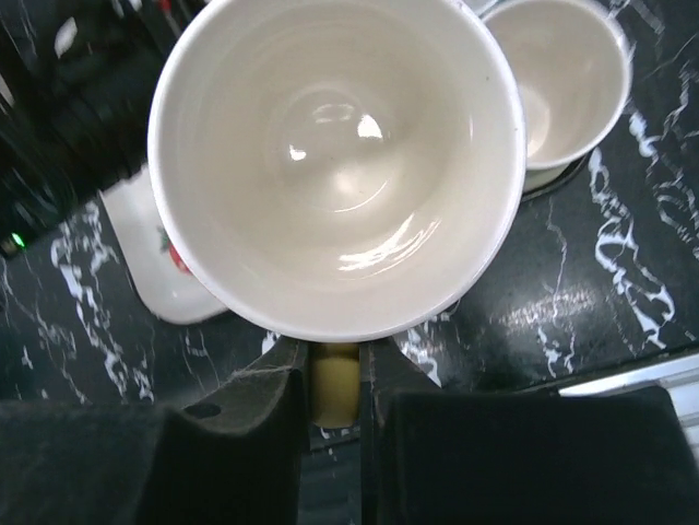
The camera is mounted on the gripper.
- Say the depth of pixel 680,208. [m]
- 0.305 m
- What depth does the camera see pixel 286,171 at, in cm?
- 13.2 cm
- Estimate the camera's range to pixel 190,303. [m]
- 0.370 m
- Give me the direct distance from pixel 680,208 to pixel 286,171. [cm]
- 29.4 cm
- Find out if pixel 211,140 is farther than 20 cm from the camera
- no
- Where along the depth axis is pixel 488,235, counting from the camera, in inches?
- 4.1 in
